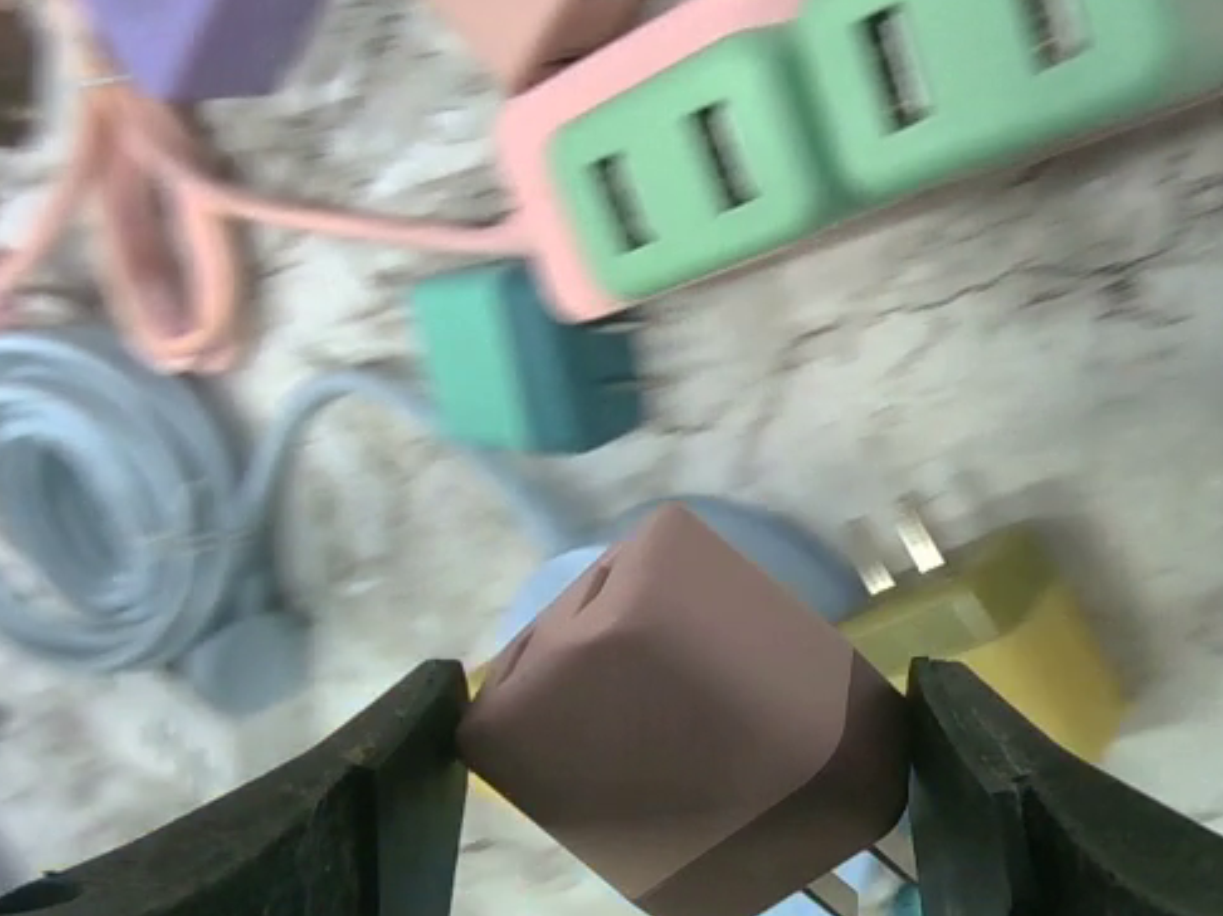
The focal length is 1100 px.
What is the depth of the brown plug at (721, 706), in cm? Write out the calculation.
Actual span ≈ 4.3 cm
Edges: (590, 866), (806, 604)
Apparent span = √((806 - 590)² + (866 - 604)²) = 340 px
Depth = focal length × actual span / apparent span = 1100 × 4.3 / 340 = 13.9 cm
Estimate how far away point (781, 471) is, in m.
0.242
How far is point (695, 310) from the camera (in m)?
0.237
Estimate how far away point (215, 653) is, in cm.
35.5
